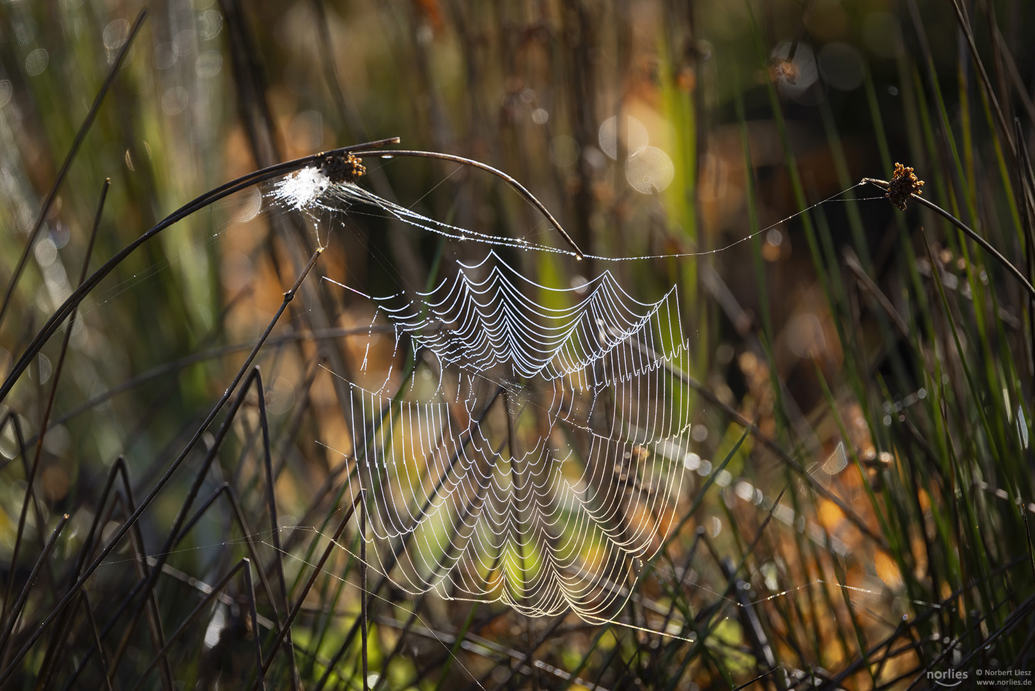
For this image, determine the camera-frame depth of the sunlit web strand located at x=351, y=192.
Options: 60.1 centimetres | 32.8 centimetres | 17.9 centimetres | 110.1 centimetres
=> 60.1 centimetres
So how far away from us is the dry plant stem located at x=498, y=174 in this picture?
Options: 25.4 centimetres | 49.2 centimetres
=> 49.2 centimetres
